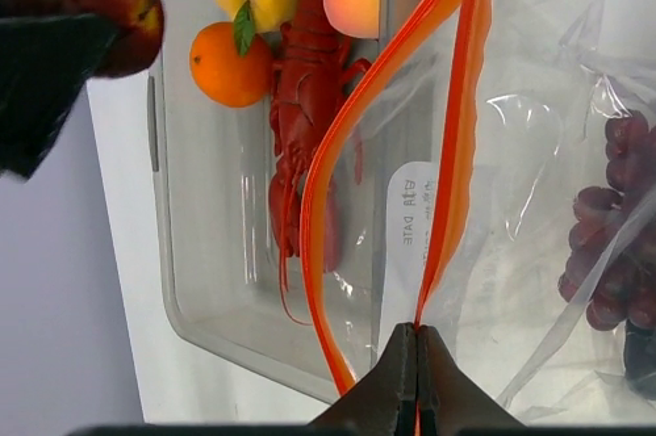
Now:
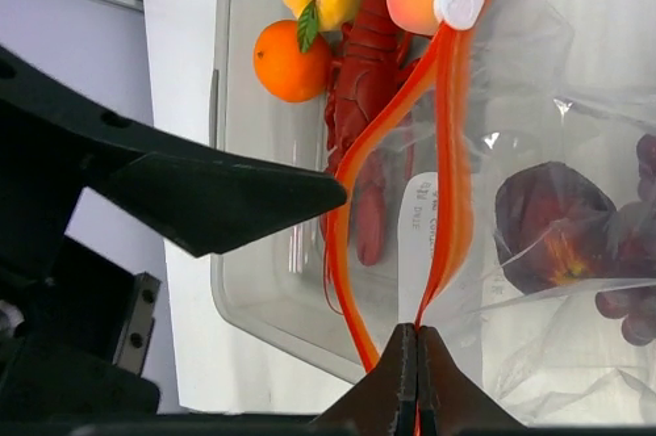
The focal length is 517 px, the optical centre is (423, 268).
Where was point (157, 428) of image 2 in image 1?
on the gripper
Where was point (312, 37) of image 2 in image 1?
[249, 39]
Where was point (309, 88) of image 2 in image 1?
[250, 93]
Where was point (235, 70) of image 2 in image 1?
[172, 77]
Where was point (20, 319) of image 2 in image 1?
moved
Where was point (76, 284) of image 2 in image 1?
moved
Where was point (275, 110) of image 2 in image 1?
[218, 117]
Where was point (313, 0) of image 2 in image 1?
[247, 1]
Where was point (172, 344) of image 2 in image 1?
[132, 361]
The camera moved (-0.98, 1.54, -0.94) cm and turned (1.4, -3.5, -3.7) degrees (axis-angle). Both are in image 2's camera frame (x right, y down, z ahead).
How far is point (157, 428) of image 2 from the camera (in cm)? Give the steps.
Same point in image 1: it moves with the camera, so can't triangulate
Depth by eye ≈ 3.5 cm
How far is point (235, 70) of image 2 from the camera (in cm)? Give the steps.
Same point in image 1: (172, 77)
Lens distortion: small
Without the rotation = (172, 77) rotated by (-1.4, 3.5, 3.7) degrees = (224, 82)
Disparity in y = 82 − 70 = 12 px
Pixels from centre = 82 − 268 = -186 px
Depth = (focal length × move down − pixels from centre × move ahead) ÷ disparity = (517 × 1.54 − (-186) × (-0.94)) ÷ 12 = (796.18 − 174.84) ÷ 12 = 621.34 ÷ 12 = 51.8 cm
